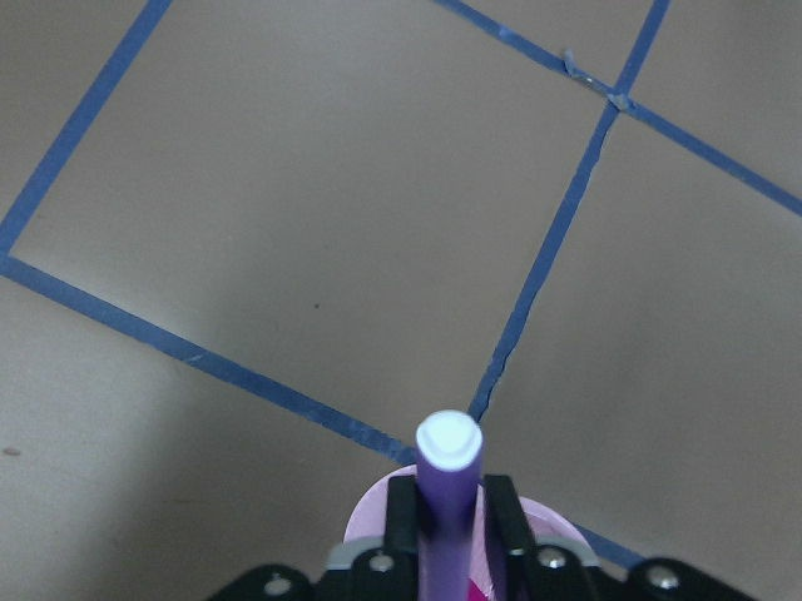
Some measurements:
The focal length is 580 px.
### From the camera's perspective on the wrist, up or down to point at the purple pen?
Up

